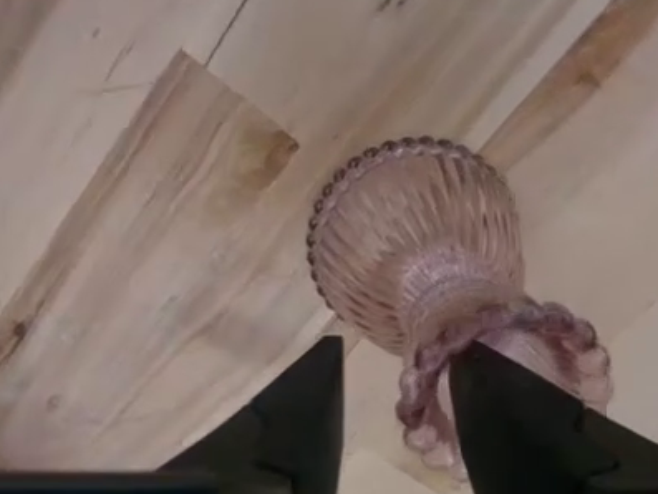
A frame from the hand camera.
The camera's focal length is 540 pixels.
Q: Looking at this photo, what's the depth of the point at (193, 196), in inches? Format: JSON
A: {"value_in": 6.9}
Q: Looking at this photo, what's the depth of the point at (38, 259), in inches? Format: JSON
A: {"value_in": 7.0}
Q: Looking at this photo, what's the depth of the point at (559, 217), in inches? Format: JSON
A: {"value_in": 7.3}
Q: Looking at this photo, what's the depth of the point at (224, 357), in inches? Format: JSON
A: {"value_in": 7.6}
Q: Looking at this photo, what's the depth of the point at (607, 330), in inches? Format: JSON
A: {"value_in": 7.9}
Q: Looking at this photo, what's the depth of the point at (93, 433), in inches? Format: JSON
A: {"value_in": 7.9}
